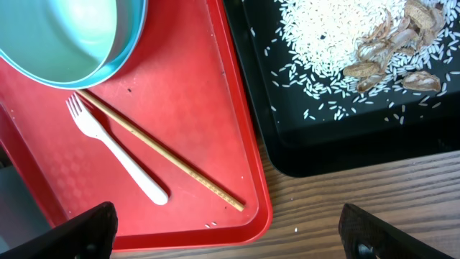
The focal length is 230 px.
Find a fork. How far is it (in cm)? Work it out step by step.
Location: (87, 122)
Endpoints: (67, 100), (162, 204)
Apparent size = √((162 − 67)² + (204 − 100)²) = 141 px
True size ≈ 15.6 cm
Depth = focal length × true size ÷ apparent size = 230 × 15.6 ÷ 141 = 25.4 cm
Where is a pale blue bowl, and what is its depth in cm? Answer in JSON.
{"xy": [69, 39], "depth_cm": 22.3}
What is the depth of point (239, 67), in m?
0.199
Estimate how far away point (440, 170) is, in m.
0.212
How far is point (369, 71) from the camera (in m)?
0.185
